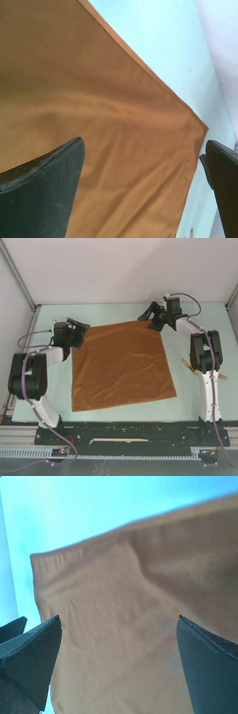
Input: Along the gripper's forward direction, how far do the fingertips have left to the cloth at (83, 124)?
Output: 1.9 inches
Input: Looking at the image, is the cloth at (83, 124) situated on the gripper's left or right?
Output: Left
